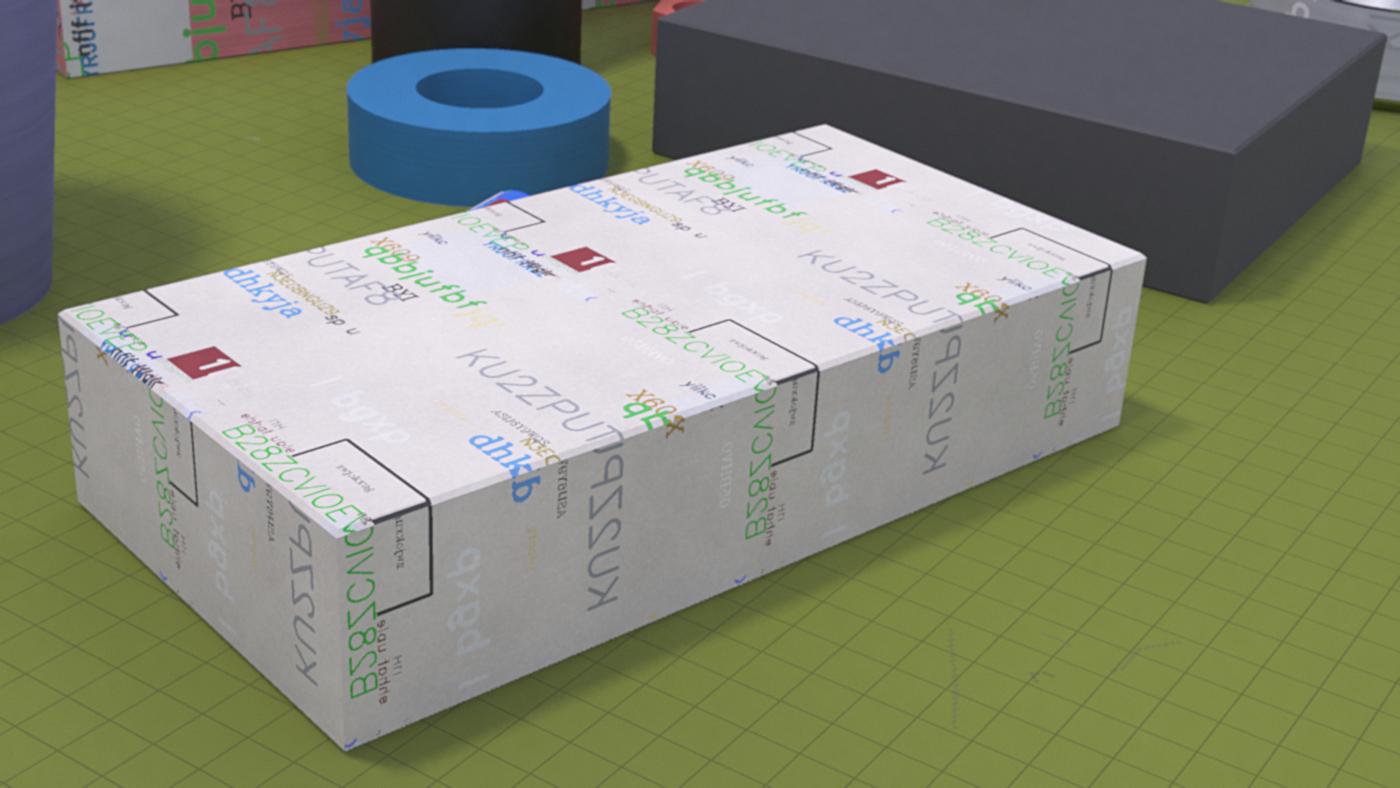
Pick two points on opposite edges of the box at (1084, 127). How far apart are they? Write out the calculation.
True size: about 18.1 cm
Edge pixels: (656, 43), (1343, 178)
Apparent size = sqrt((1343 - 656)^2 + (178 - 43)^2) = 700 px
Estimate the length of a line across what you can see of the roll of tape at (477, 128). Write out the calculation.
True size: about 6.4 cm
Edge pixels: (348, 128), (609, 128)
Apparent size = 609 - 348 = 261 px
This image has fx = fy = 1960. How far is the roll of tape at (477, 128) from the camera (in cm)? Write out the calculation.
Depth = focal length * true size / apparent size = 1960 * 6.4 / 261 = 48.1 cm
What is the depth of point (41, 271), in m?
0.408
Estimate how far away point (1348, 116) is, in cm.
50.1
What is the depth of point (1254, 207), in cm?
44.8
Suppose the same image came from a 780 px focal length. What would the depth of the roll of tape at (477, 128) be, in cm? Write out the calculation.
Depth = focal length * true size / apparent size = 780 * 6.4 / 261 = 19.1 cm
